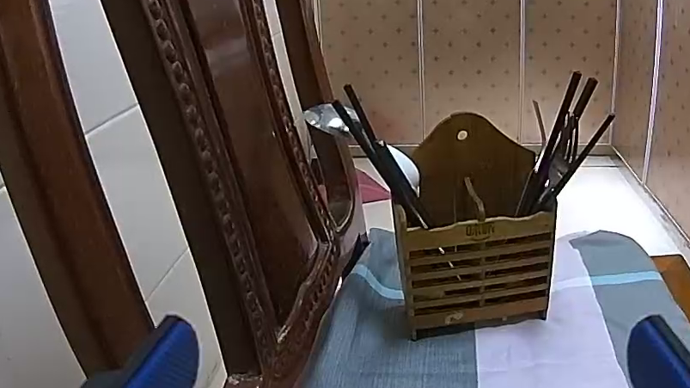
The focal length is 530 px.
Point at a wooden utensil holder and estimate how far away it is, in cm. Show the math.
Position in the image: (489, 265)
Edges: (461, 113), (489, 321)
Apparent size = √((489 − 461)² + (321 − 113)²) = 210 px
True size ≈ 19.8 cm
Distance = focal length × true size ÷ apparent size = 530 × 19.8 ÷ 210 = 50.0 cm
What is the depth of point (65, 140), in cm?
17.9
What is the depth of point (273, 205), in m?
0.385
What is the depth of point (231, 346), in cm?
31.5
